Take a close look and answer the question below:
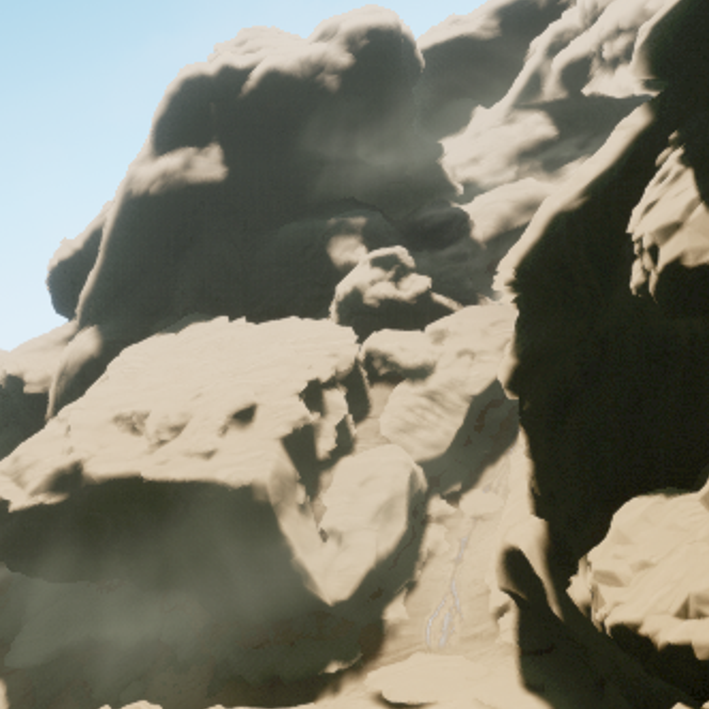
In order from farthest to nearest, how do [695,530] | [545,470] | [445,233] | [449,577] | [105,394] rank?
[445,233]
[105,394]
[449,577]
[545,470]
[695,530]

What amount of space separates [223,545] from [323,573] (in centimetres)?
618

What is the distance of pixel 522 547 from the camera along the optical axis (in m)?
32.7

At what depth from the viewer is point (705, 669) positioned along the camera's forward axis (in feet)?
54.8

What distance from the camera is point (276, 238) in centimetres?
7454

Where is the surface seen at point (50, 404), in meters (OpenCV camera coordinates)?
(-35.60, 5.87, 75.07)

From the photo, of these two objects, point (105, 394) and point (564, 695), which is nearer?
point (564, 695)

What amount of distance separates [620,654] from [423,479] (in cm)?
2391

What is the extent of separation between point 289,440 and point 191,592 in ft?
37.2

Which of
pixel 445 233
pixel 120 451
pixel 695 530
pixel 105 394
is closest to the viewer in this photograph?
pixel 695 530

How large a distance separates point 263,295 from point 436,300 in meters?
19.0

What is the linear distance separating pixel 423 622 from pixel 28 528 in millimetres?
27792

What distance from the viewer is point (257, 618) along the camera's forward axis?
129 feet

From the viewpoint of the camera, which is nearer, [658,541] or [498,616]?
[658,541]

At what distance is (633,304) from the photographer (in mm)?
23813

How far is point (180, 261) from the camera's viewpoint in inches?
2969

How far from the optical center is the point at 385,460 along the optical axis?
45.6 m

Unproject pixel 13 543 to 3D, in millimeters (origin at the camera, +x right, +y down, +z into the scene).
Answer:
(-24331, 13462, 45922)

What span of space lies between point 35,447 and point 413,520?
27441mm

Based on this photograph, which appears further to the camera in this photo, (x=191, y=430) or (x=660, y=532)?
(x=191, y=430)

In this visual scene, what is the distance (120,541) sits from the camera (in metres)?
44.7

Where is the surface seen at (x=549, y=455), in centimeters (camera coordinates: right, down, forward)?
(728, 387, 2861)

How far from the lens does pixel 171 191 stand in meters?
74.5
